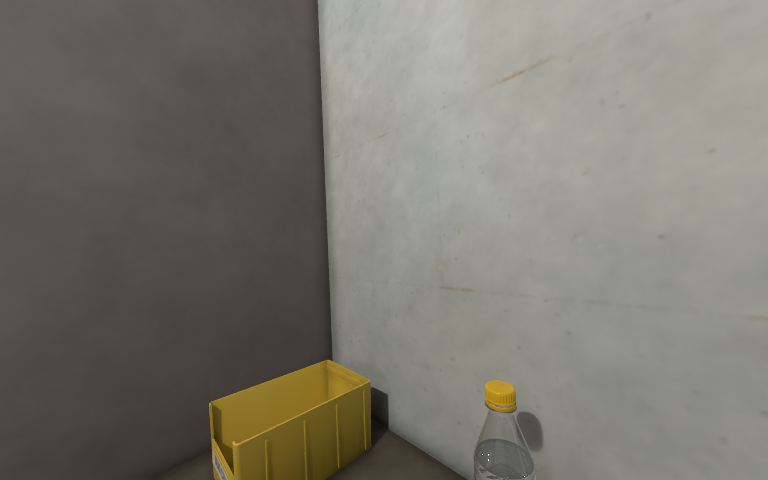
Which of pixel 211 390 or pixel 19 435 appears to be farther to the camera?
pixel 211 390

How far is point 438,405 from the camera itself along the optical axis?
19.18 inches

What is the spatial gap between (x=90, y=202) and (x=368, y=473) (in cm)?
62.3

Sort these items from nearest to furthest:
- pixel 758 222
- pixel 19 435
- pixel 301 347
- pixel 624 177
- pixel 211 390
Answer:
pixel 758 222
pixel 624 177
pixel 19 435
pixel 211 390
pixel 301 347

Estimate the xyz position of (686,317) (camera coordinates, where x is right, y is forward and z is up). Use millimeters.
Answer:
(292, 271, -75)

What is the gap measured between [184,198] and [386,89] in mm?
440

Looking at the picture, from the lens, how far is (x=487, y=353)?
0.420 m

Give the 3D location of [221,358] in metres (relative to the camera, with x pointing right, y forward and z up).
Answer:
(-0.321, 0.556, -0.234)

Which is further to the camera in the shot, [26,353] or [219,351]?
[219,351]

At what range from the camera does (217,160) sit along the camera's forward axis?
0.565 metres

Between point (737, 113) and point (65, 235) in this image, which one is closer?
point (737, 113)

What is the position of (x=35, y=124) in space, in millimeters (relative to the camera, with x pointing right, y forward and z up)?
(-503, 407, 167)

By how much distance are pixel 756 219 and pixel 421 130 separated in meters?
0.403

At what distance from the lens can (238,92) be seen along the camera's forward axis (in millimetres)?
598

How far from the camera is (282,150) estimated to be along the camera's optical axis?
2.164ft

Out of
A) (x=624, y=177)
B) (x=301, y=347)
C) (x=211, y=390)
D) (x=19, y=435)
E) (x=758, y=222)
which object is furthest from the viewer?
(x=301, y=347)

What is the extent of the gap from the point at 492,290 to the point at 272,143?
1.832 ft

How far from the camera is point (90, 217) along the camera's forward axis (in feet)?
1.445

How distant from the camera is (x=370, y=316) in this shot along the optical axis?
614 mm

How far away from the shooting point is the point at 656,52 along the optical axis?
0.282 metres

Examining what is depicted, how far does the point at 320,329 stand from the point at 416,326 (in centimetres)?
29.7

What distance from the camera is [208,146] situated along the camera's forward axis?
0.556 m

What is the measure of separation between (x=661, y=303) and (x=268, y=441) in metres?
0.505
